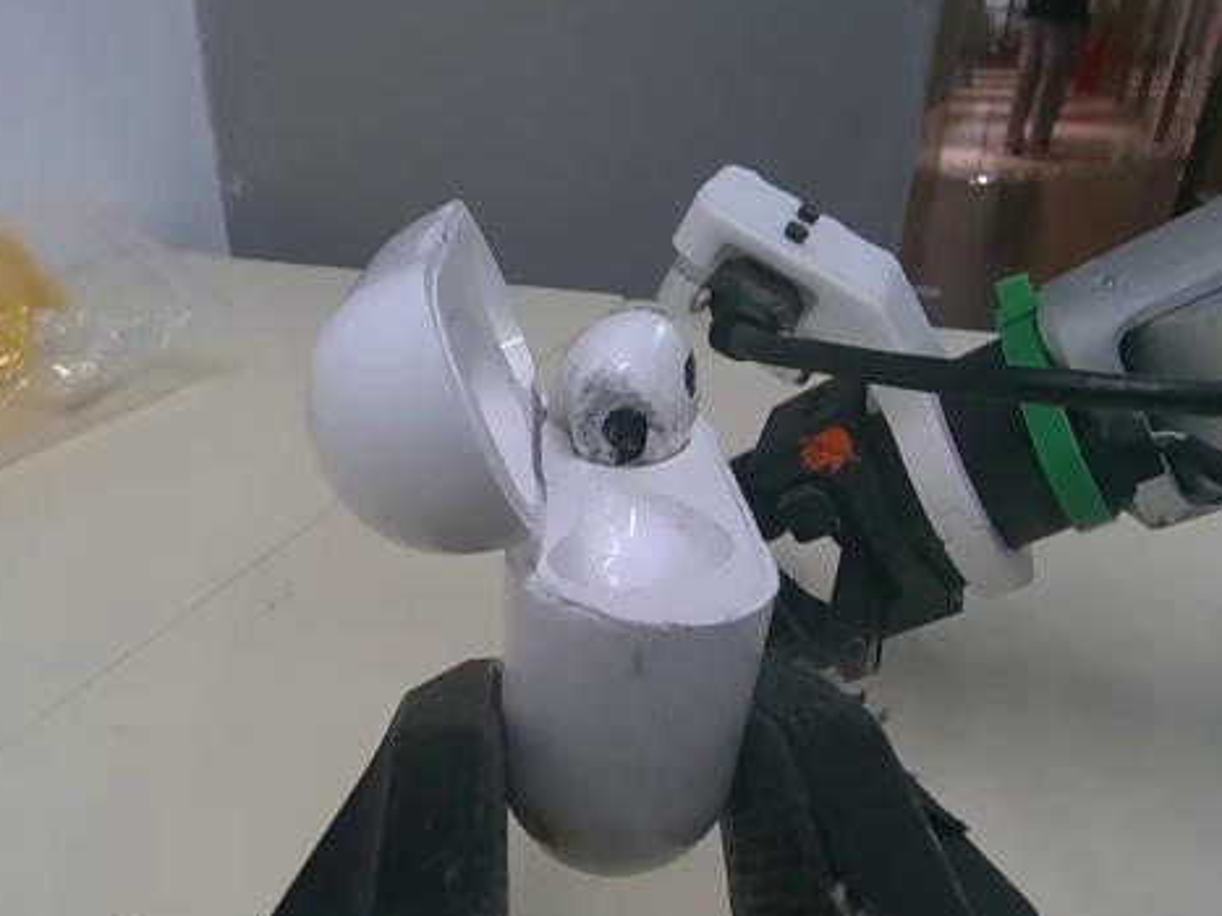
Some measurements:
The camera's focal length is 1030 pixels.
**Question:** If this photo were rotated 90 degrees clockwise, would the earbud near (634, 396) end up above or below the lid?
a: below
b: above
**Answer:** a

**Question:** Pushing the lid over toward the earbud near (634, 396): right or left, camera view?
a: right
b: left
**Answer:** a

